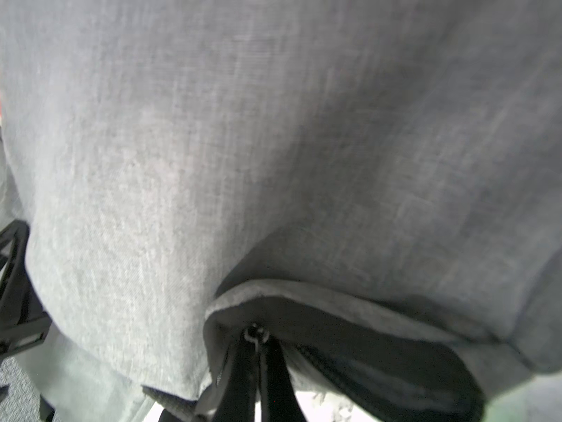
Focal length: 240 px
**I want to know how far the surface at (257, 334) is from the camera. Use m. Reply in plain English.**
From the lens, the surface at (257, 334) is about 0.085 m away.

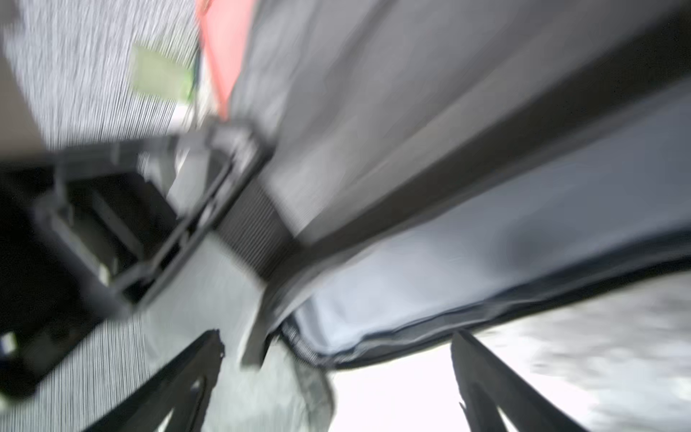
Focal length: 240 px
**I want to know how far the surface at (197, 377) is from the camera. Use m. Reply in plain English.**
From the lens, the surface at (197, 377) is about 0.081 m away.

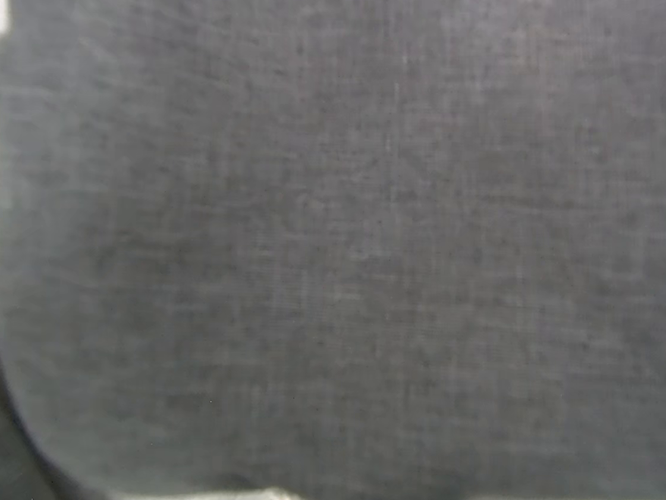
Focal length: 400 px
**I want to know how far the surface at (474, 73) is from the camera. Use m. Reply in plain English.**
From the lens, the surface at (474, 73) is about 0.073 m away.

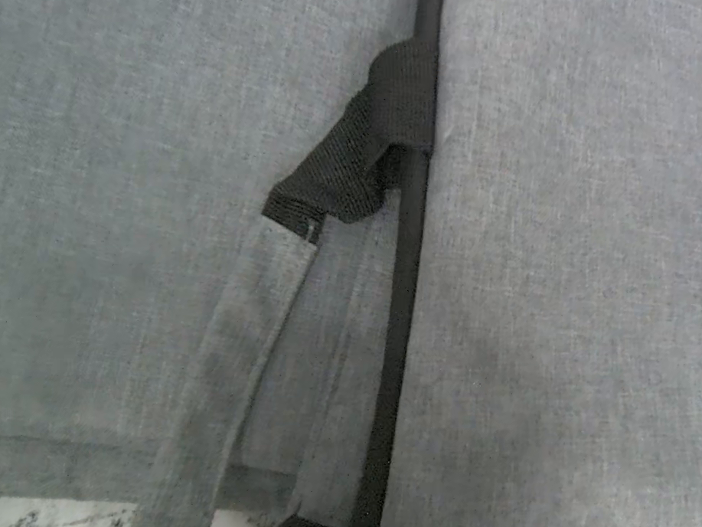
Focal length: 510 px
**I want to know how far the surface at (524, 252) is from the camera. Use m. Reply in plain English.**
From the lens, the surface at (524, 252) is about 0.150 m away.

